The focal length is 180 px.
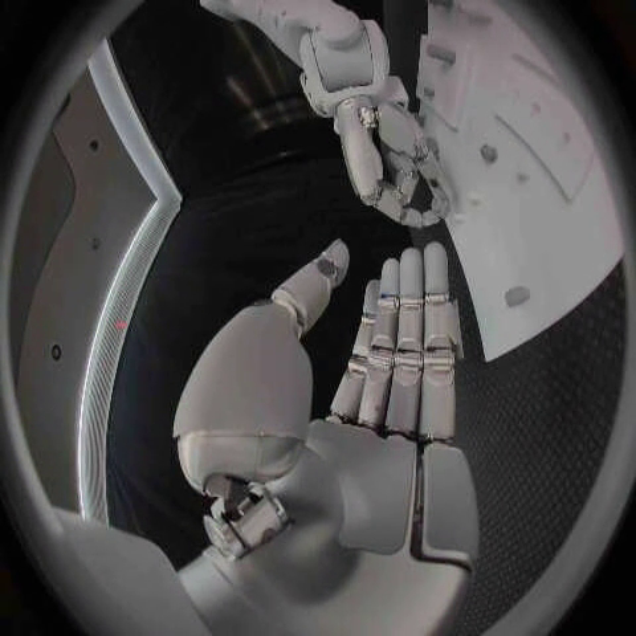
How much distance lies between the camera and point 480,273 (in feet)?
0.594

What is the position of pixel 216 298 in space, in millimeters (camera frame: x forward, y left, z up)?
(802, 526, 76)

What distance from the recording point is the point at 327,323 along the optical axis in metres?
0.627

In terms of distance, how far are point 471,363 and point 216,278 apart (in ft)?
3.387

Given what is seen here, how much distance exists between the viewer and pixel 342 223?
0.860 meters

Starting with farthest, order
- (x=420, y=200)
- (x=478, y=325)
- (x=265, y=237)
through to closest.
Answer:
(x=265, y=237), (x=420, y=200), (x=478, y=325)

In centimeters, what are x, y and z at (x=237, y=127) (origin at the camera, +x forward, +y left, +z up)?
(92.1, 60.3, 108.0)

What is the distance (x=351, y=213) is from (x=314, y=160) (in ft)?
2.037

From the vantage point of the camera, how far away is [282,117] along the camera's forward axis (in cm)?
93.1

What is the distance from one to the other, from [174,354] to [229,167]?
120.6 cm

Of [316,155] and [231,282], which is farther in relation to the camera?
[316,155]

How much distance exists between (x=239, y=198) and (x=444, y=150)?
4.297 feet

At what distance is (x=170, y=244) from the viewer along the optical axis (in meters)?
1.064

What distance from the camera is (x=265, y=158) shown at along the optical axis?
1153 millimetres

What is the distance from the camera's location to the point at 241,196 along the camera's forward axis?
1122mm

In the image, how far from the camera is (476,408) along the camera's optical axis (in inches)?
7.13

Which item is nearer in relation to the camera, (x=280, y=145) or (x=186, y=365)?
(x=186, y=365)

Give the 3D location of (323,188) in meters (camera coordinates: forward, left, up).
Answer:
(0.998, -0.007, 0.632)

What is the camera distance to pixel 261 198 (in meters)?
1.070

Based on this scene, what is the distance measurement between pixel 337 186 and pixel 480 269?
3.313 feet

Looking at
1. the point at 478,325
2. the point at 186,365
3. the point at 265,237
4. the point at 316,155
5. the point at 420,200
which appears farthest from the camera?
the point at 316,155

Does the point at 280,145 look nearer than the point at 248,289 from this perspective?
No

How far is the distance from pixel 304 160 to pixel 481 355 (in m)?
1.466
